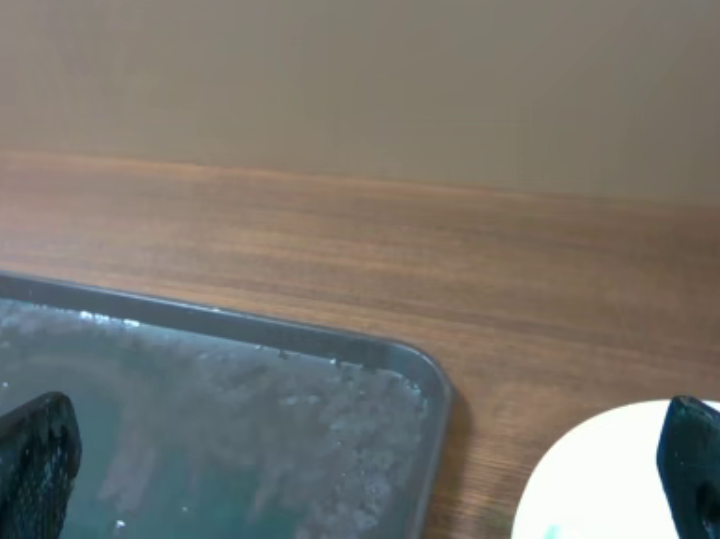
**What's the image-vertical offset of the plates seen at (610,469) from the gripper's line in the wrist camera? Roughly is fine.**
165 mm down

**What's the depth to the plates seen at (610,469)? Roughly is fine.**
288 mm

**Which side of the fingers is the plates seen at (610,469) on, and how far over? Roughly is fine.**
115 mm to the right

